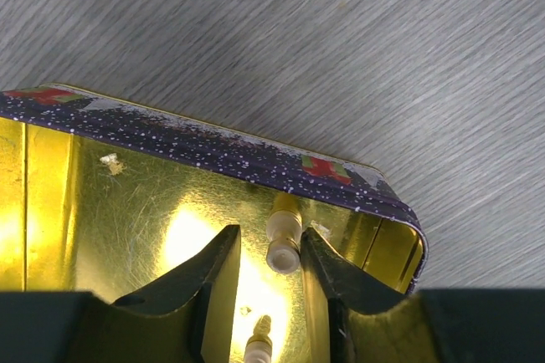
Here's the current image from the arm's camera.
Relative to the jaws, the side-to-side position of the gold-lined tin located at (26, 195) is 10.1 centimeters left.
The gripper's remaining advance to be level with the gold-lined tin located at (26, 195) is 1.3 centimeters.
